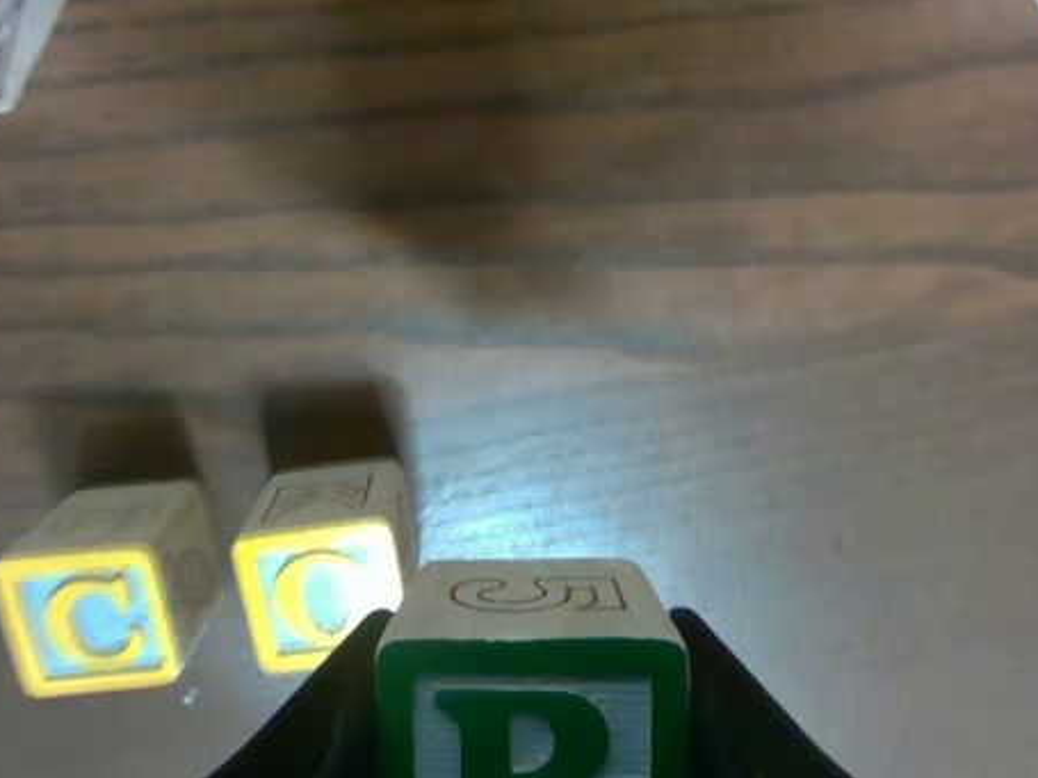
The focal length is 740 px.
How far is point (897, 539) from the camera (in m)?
0.18
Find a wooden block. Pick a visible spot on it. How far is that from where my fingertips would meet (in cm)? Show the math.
Where the fingertips would meet: at (511, 653), depth ≈ 9.5 cm
Wooden block: at (530, 653), depth ≈ 7.0 cm
Ahead = object depth - fingertip depth = 7.0 - 9.5 = -2.5 cm
Right of the fingertips ≈ 0.2 cm
Down from the fingertips ≈ -0.9 cm
Distance = √(ahead² + right² + down²) = √((-2.5)² + 0.2² + (-0.9)²) = 2.7 cm
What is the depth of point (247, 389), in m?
0.16
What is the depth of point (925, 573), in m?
0.18
